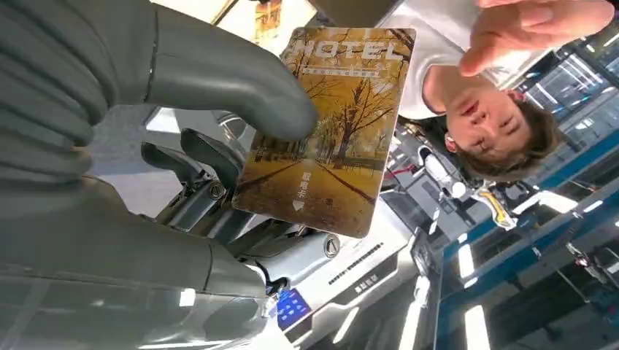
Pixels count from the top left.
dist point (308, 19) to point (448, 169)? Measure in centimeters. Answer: 169.0
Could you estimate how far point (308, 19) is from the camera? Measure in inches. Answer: 24.0
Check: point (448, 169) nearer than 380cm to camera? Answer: Yes.
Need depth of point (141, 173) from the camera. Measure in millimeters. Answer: 2041
